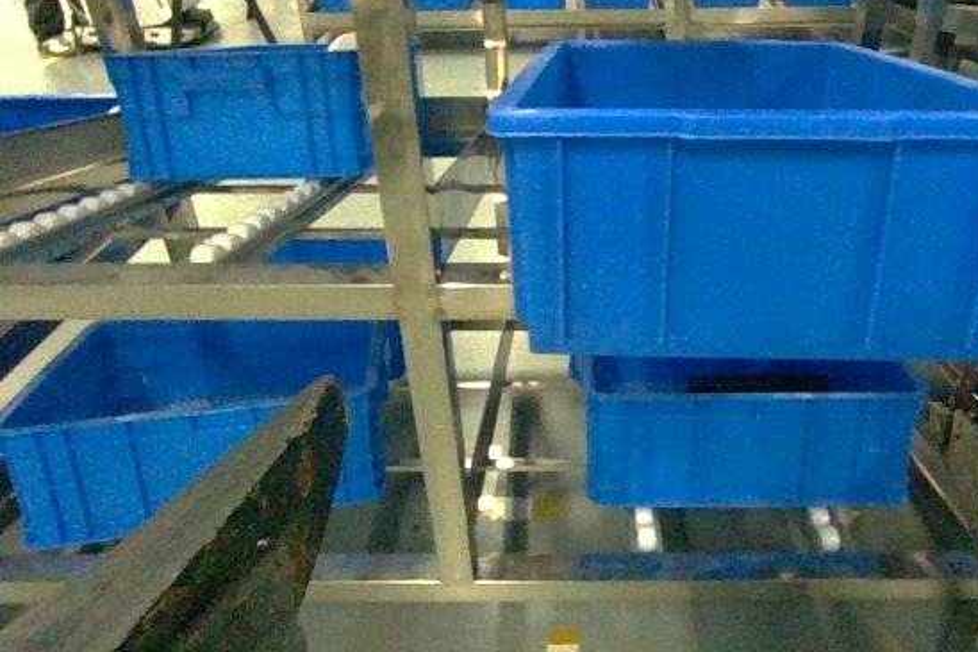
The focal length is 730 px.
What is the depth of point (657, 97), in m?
0.889
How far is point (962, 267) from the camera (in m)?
0.470
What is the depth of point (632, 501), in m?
0.942
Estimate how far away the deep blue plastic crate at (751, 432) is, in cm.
92.4
